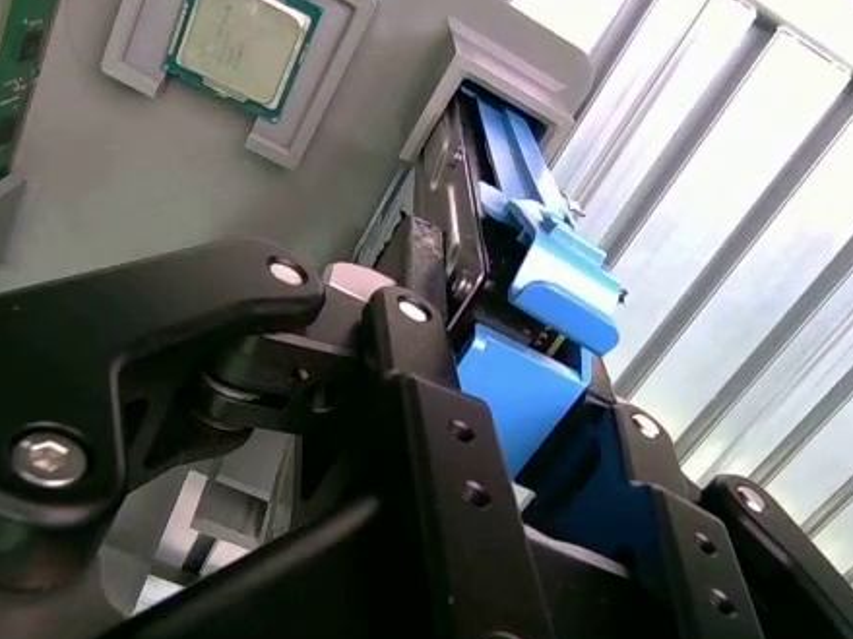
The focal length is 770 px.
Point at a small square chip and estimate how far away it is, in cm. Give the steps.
Position in the image: (247, 28)
Opposite edges: (183, 9), (299, 63)
Span in the image = √((299 − 183)² + (63 − 9)²) = 128 px
Actual span ≈ 3.6 cm
Distance = focal length × actual span ÷ span in the image = 770 × 3.6 ÷ 128 = 21.7 cm
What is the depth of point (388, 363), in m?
0.101
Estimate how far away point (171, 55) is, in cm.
22.9
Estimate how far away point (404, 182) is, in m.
0.252
